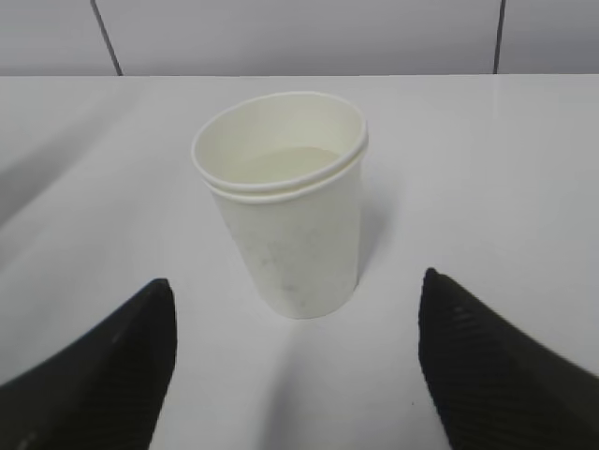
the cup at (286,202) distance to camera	169 millimeters
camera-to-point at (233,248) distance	274 millimeters
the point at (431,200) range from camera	282 millimeters
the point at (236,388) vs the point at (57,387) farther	the point at (236,388)
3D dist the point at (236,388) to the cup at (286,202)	91 millimeters
